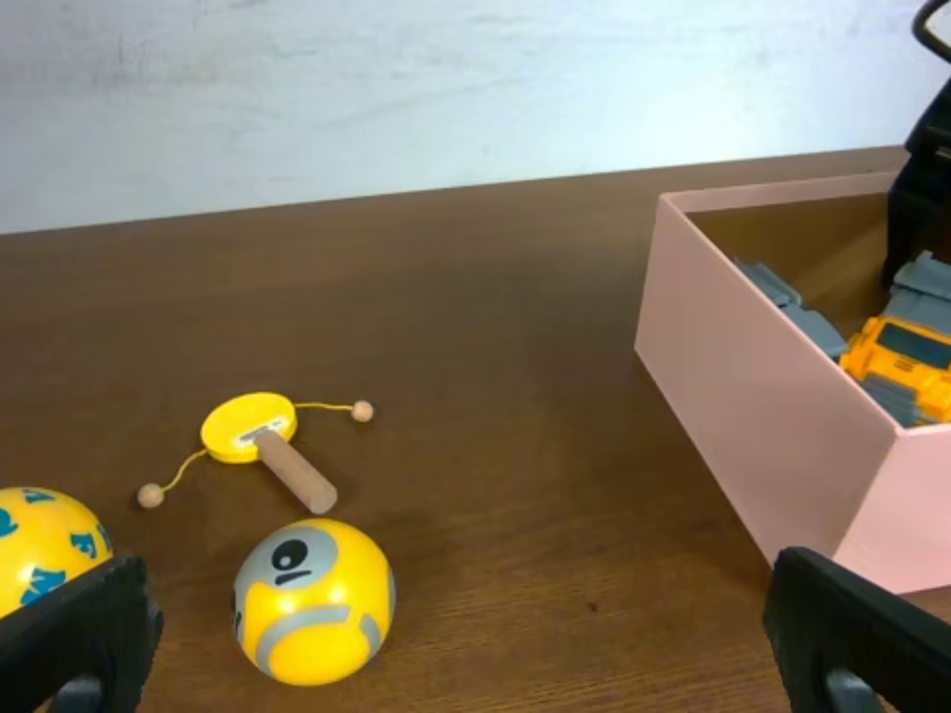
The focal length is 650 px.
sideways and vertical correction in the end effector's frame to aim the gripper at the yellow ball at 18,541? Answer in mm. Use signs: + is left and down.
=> (+157, +84)
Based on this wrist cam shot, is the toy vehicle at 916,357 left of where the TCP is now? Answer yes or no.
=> No
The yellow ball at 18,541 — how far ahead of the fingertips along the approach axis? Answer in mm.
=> 101
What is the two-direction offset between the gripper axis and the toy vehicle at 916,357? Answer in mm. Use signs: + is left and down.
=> (-207, +57)
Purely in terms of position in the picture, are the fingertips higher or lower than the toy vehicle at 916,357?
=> Lower
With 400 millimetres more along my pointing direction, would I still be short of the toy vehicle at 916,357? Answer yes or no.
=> No
